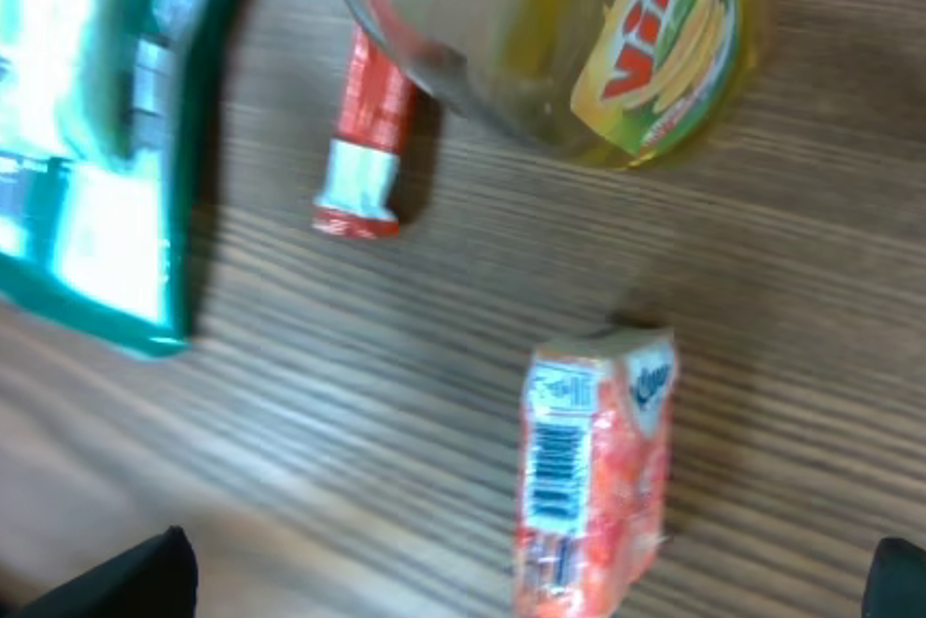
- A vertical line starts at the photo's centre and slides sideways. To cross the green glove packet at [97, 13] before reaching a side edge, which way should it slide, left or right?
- Left
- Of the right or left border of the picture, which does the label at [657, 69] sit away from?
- Left
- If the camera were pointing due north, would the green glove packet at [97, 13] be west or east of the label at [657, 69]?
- West
